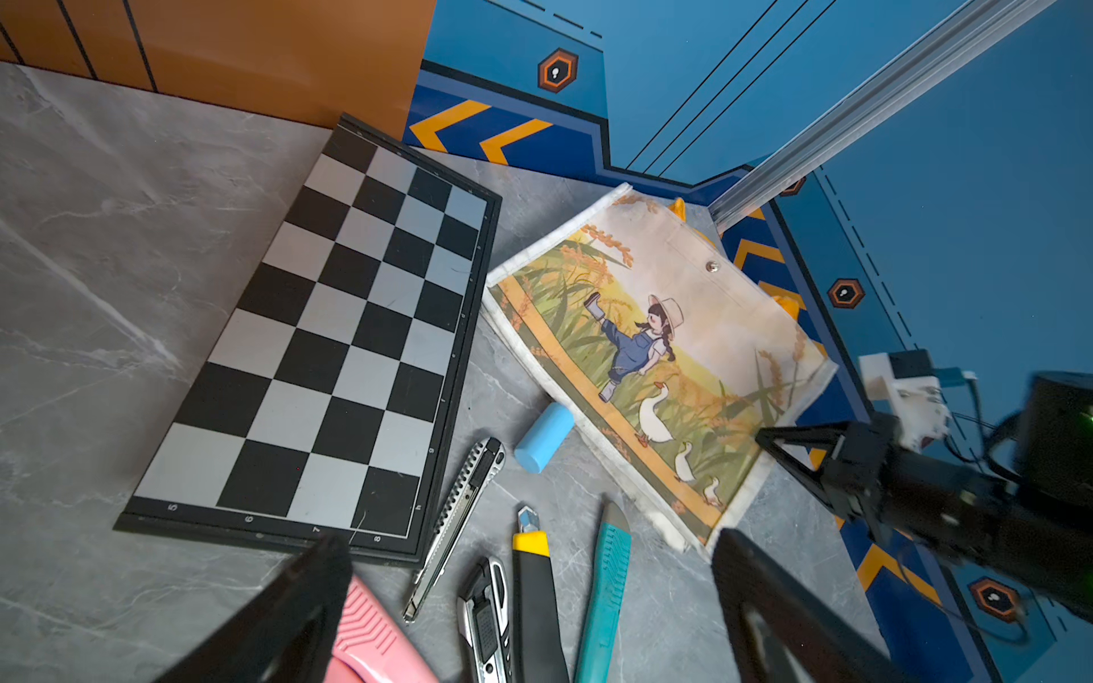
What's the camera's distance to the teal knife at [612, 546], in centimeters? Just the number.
34.4
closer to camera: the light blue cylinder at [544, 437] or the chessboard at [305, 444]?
chessboard
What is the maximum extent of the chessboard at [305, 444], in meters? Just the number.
0.312
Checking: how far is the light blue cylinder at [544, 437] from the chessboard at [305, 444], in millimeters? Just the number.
185
